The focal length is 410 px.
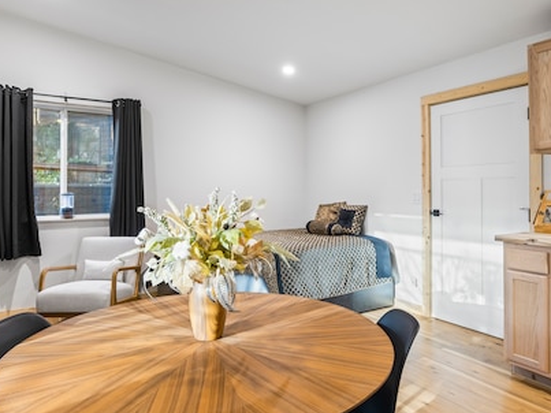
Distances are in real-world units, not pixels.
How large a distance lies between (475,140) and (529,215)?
2.61 feet

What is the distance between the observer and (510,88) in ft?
10.5

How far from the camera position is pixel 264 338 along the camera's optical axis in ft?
4.67

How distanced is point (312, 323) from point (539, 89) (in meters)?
2.33

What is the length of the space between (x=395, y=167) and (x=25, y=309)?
157 inches

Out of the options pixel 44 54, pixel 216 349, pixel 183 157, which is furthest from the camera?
pixel 183 157

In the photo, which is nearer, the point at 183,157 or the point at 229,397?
the point at 229,397

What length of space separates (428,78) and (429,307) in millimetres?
2230

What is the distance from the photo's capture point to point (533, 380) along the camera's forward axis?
2.63m

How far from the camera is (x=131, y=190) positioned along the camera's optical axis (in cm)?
443

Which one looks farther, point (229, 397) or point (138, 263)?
point (138, 263)

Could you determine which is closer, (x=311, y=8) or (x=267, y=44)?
(x=311, y=8)

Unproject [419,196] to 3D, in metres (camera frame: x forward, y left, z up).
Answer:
(4.05, -1.44, 0.11)

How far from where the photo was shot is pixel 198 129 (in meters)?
4.95

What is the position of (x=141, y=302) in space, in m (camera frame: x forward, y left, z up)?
(1.91, 0.60, -0.43)

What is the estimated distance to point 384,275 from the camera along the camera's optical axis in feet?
13.8

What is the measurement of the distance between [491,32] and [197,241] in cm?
297

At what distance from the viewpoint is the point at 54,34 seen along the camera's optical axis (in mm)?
4153

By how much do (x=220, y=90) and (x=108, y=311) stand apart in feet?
12.4

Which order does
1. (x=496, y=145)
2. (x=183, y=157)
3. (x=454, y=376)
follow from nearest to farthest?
1. (x=454, y=376)
2. (x=496, y=145)
3. (x=183, y=157)

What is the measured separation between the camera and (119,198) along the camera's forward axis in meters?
4.37

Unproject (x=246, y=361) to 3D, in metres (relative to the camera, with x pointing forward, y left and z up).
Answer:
(1.23, 0.08, -0.45)

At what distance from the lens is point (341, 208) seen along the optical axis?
15.7 feet
